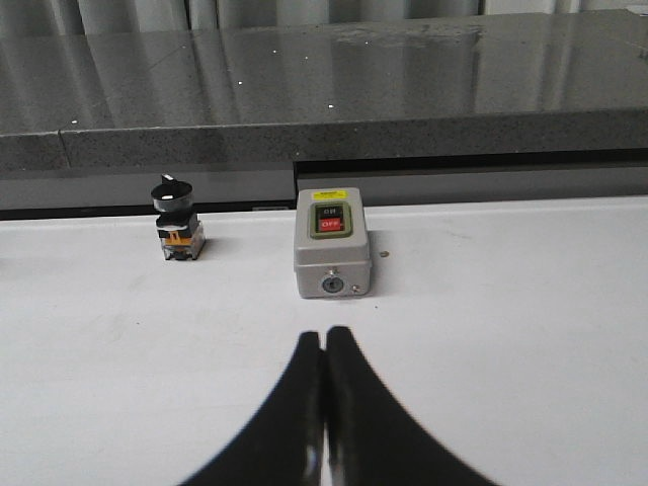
Question: How much is the distance from pixel (409,207) to pixel (6,196) (mm)?
Answer: 415 millimeters

Question: How much more depth does pixel (409,207) have than pixel (333,375) (mm)?
Answer: 402 millimeters

Question: i need the depth for pixel (6,196)
Report lengths in mm.
Answer: 518 millimeters

Question: Please compare pixel (454,415) and pixel (594,215) and say which is nearer to the camera.
Answer: pixel (454,415)

Question: Where along the depth axis is pixel (426,249), counting from the camera (mm)?
Answer: 430 millimeters

Question: From pixel (333,375), how far is pixel (454,415) (mm)?
Answer: 218 millimeters

